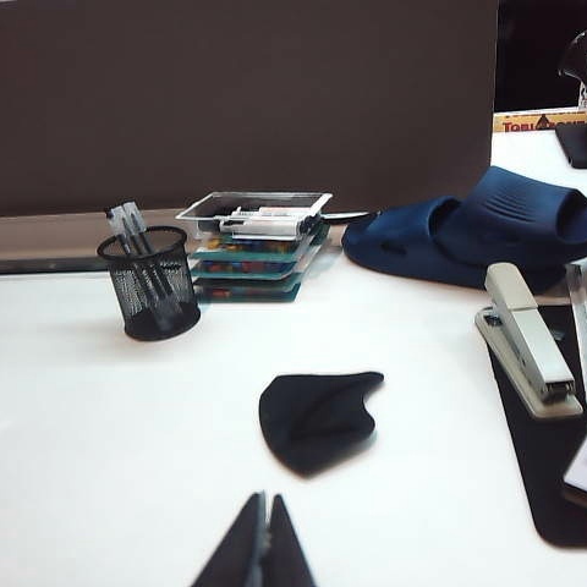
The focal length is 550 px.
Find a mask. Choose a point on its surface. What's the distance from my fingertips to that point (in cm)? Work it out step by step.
Where the fingertips would meet: pixel (265, 508), depth ≈ 9.6 cm
Mask: pixel (317, 421), depth ≈ 44.4 cm
Ahead = object depth − fingertip depth = 44.4 − 9.6 = 34.8 cm
Right of the fingertips ≈ 0.9 cm
Down from the fingertips ≈ 6.6 cm
Straight-line distance = √(ahead² + right² + down²) = √(34.8² + 0.9² + 6.6²) = 35.4 cm
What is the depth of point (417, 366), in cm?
50.6
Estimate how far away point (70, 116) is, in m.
0.80
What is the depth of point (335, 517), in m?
0.37
